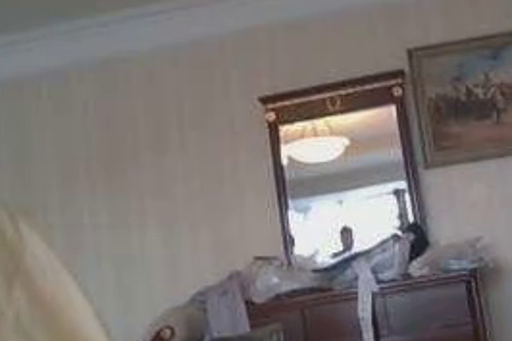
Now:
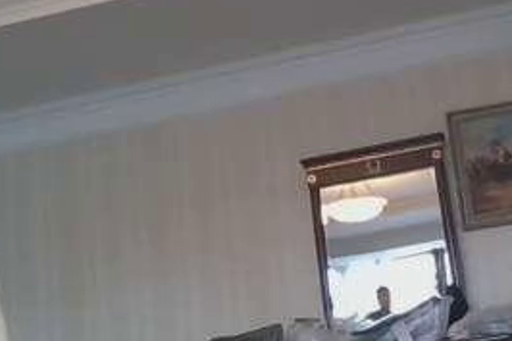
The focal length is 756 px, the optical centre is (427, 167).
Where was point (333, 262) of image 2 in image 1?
[295, 204]
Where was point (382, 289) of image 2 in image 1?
[345, 230]
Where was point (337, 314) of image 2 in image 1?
[298, 252]
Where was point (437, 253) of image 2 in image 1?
[399, 193]
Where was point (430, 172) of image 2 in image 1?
[390, 110]
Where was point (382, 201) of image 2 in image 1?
[342, 141]
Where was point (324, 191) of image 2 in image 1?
[283, 129]
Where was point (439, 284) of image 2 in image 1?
[401, 222]
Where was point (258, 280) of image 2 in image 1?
[218, 219]
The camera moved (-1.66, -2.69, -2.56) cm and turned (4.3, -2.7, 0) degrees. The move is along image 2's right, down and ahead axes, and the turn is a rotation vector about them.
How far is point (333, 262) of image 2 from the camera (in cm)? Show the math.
In image 1: (295, 204)
Lens distortion: small
With the camera's turn undone = (295, 204) rotated by (-4.3, 2.7, 0) degrees = (331, 261)
Shift in x = 331 - 333 = -2 px, too small to triangulate
Estimated depth ≈ 382.8 cm
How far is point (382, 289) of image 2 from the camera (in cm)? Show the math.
In image 1: (345, 230)
Lens distortion: small
With the camera's turn undone = (345, 230) rotated by (-4.3, 2.7, 0) degrees = (380, 287)
Shift in x = 380 - 382 = -2 px, too small to triangulate
Estimated depth ≈ 375.8 cm
